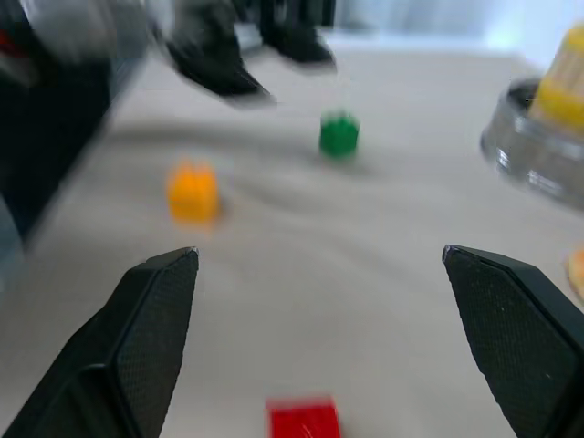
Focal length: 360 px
### Find the distance between point [327, 290] and the camera. Tell me briefly.
About 25.0 centimeters from the camera.

### Depth estimate for point [302, 299], please. Answer in a sentence.
It's roughly 24.3 centimeters from the lens.

### What is the distance between point [259, 189] and point [157, 272], measured point to point? Tell me briefly.
roughly 26.0 centimeters

### Tell me the distance between the camera and point [47, 46]. Answer in a sentence.
I'd estimate 27.4 centimeters.

### Is the separation between point [162, 325] and the camera under 3 centimeters?
no

### Tell me if point [359, 180] is nearer to the camera than 23 centimeters.
no

### Am I right that point [157, 272] is closer to the camera than point [259, 189], or not?
yes

